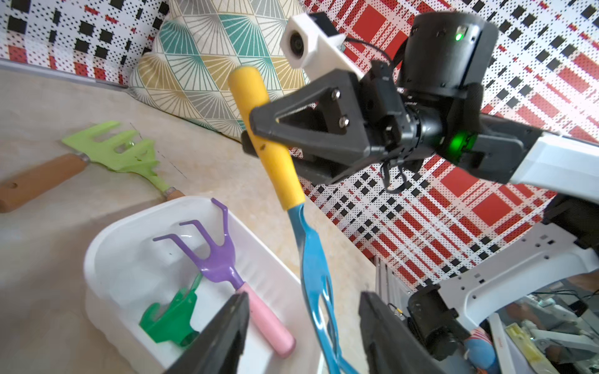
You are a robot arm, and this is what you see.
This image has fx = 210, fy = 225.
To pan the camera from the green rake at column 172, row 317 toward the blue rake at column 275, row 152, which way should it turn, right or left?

right

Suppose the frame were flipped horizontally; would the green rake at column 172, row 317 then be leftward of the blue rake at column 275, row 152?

no

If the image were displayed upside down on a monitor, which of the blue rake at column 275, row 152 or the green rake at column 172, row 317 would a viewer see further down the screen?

the blue rake

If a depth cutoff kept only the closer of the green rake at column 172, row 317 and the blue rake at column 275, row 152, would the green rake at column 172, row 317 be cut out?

yes

